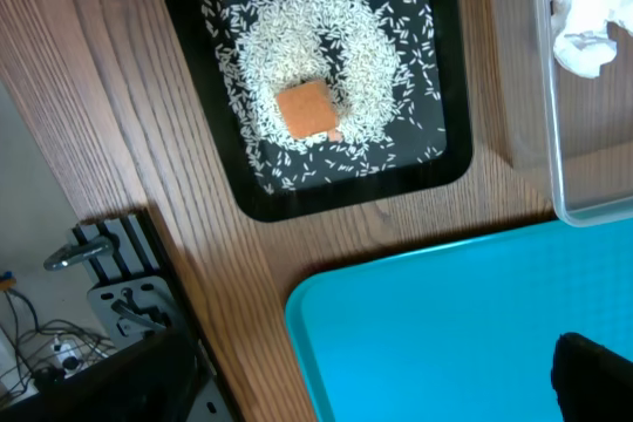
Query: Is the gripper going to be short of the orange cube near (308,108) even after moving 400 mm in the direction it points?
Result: No.
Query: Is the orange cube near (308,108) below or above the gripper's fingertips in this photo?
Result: Above.
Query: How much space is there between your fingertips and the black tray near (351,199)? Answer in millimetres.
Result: Approximately 233 mm.
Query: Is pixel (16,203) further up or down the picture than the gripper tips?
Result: Up.
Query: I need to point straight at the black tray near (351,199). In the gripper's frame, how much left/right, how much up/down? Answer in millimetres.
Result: 19 mm left / 61 mm down.
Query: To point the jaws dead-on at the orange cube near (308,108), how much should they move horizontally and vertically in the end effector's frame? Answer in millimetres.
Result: 48 mm left / 17 mm up.
